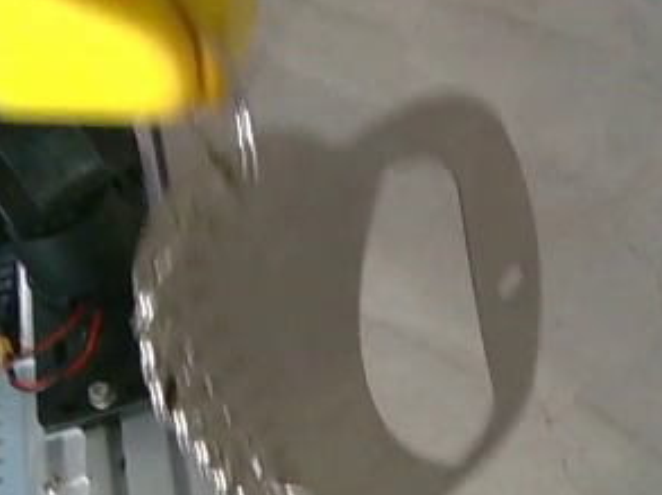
What is the distance between the camera and the spot at x=382, y=236? Measure in centimeters. 49.4 cm
Estimate depth: the spot at x=482, y=134. Measure in centimeters. 53.1 cm
Distance of the spot at x=575, y=407 from the lens? Measure in centimeters. 41.1 cm
Depth reading at the spot at x=16, y=344? Measure in centimeters. 48.2 cm
I want to know how far the spot at x=613, y=301 is from the camera. Measure in centimeters. 44.4 cm
